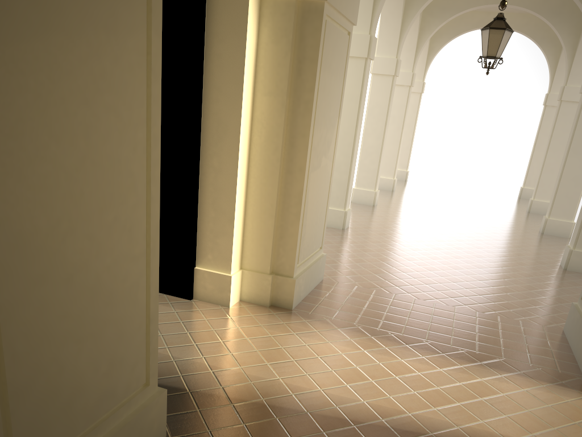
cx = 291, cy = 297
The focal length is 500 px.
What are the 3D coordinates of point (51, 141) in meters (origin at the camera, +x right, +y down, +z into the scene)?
(-1.09, -0.71, 2.27)

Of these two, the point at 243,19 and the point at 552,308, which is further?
the point at 552,308

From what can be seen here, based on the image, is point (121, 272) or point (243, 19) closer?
point (121, 272)

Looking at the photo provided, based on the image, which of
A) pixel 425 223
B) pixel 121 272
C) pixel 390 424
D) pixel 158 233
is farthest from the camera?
pixel 425 223

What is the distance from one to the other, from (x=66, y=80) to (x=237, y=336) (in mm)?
3699

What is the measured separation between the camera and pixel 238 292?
6593 mm

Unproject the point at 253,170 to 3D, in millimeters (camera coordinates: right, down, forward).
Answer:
(-456, -1560, 6092)

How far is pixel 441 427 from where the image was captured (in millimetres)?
4391

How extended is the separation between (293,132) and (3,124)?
4.24 m

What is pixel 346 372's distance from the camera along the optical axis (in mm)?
5139

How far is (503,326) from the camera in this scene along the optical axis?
680 cm

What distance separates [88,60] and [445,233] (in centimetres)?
1099

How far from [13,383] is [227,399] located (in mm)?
2263

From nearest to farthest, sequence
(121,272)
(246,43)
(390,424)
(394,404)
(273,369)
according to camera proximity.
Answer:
(121,272)
(390,424)
(394,404)
(273,369)
(246,43)

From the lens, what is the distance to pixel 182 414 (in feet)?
13.7

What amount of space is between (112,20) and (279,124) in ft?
11.5

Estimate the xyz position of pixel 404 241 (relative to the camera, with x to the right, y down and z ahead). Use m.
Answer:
(2.49, -1.24, 10.92)

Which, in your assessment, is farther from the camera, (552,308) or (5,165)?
(552,308)

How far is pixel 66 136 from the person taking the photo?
2.35m

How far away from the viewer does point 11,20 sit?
6.42 ft

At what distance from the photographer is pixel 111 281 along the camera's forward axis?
9.52ft

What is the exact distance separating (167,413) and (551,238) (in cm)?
1211

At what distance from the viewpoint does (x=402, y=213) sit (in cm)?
1421
